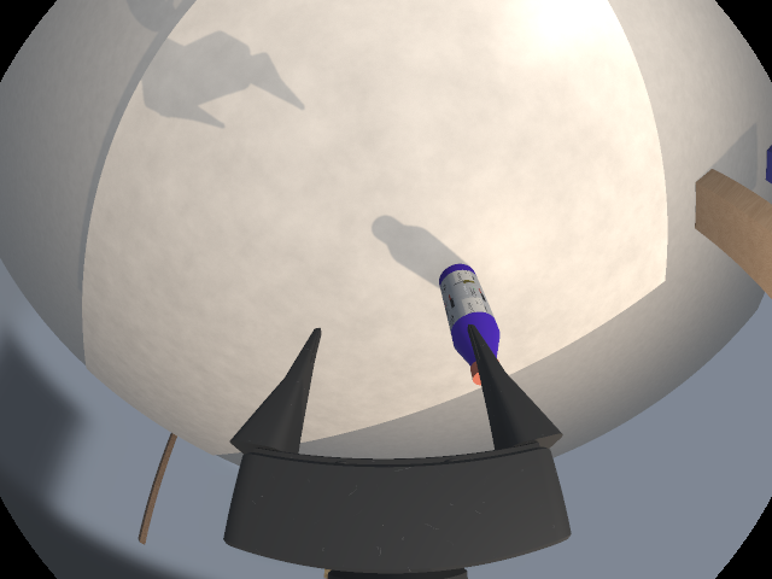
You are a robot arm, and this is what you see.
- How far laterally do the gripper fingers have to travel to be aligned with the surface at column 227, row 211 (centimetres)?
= left by 21.1
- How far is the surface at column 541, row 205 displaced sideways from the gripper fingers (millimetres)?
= right by 189
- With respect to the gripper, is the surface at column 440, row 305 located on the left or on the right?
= right
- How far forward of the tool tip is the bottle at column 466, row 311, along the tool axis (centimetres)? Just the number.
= 10.6
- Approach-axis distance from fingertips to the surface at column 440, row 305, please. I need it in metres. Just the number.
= 0.199
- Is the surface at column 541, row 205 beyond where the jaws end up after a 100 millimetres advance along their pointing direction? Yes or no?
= Yes
